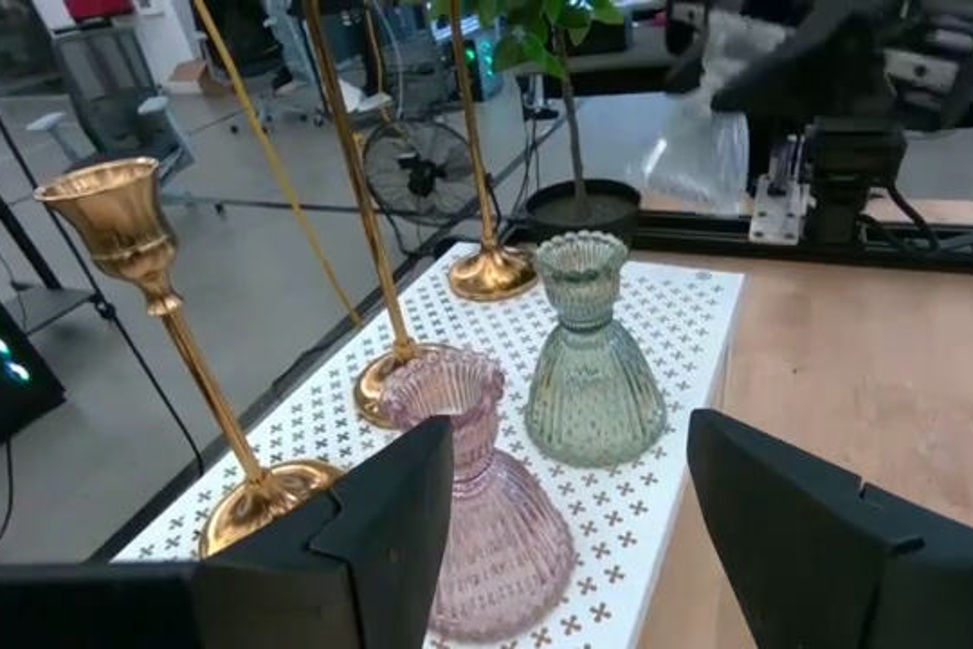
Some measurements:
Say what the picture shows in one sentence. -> The picture shows a gripper in front of pink and green ribbed glassware and gold-coloured stands on a patterned white surface in a workspace.
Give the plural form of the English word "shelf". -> The plural of "shelf" is "shelves".
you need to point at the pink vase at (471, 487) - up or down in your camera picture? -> down
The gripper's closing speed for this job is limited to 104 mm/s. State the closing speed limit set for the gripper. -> The closing speed limit is 104 mm/s.
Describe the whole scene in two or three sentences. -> Two ribbed glass pieces, one pink and one green, stand with tall gold-coloured metal stands on a white surface patterned with small crosses. Dark gripper fingers reach in from the bottom of the view. Behind them are a potted plant, a fan, an office chair and other equipment on a grey floor.
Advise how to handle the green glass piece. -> Grip its narrow neck gently.
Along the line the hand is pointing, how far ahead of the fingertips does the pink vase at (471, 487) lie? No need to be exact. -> ~7cm
